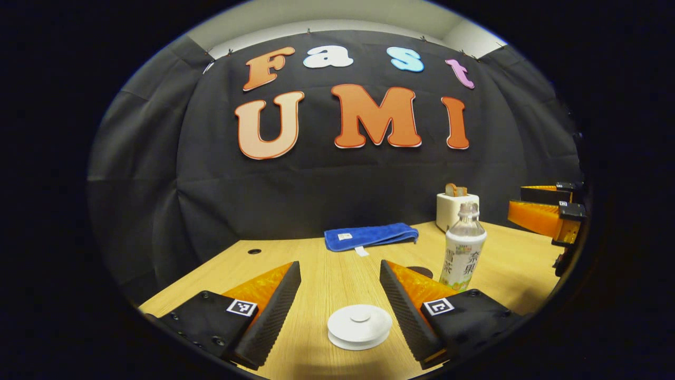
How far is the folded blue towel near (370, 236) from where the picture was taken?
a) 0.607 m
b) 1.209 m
a) 0.607 m
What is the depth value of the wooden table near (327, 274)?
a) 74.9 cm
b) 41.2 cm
b) 41.2 cm
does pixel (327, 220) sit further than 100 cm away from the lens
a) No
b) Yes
a) No
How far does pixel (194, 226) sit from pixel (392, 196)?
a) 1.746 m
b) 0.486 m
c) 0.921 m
c) 0.921 m
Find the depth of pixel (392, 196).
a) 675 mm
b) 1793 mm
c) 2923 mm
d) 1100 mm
a) 675 mm
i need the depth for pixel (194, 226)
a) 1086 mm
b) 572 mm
b) 572 mm
